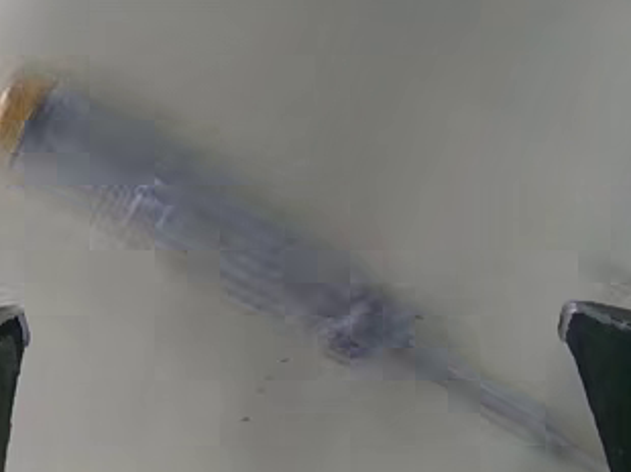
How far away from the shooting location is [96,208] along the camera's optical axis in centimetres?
13.3

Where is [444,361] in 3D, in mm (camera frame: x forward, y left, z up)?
(142, -22, -22)

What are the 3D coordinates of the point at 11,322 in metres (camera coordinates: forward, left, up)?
(0.095, 0.038, -0.011)

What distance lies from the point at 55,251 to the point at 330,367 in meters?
0.05

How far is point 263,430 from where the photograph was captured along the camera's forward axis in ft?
0.44

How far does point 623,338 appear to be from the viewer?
9.2cm

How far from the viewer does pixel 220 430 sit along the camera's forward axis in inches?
5.25

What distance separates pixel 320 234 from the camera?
5.50 inches

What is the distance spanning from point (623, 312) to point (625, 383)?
0.01 metres

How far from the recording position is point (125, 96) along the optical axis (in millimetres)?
135

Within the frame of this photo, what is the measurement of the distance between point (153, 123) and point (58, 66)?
19 mm

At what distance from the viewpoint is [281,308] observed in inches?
5.42

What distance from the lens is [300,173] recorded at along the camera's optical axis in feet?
0.46

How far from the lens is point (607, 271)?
145 mm

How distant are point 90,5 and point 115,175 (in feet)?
0.10

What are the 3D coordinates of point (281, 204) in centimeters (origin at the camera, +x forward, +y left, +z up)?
(13.9, 0.6, 0.5)
